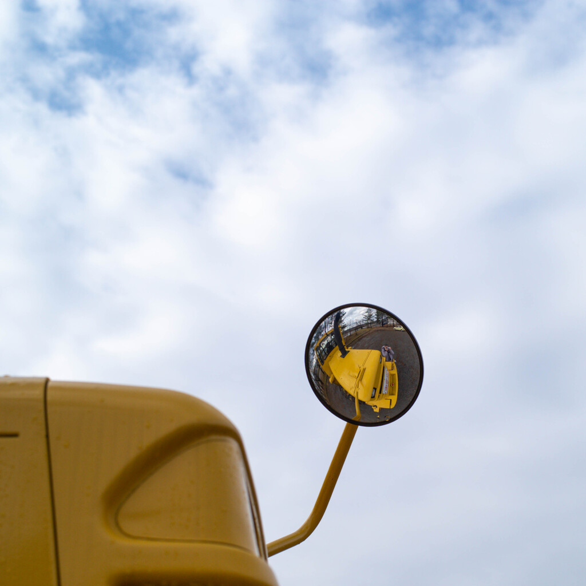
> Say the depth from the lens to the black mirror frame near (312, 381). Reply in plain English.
I'd estimate 126.3 cm.
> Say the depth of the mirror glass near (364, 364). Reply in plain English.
I'd estimate 120.3 cm.
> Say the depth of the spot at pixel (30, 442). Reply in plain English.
I'd estimate 74.2 cm.
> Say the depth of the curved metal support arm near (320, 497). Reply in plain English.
I'd estimate 114.5 cm.
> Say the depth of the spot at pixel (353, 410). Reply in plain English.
I'd estimate 114.8 cm.
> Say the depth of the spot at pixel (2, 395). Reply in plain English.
I'd estimate 75.7 cm.
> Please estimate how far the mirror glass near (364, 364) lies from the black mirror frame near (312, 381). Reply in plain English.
~10.5 cm
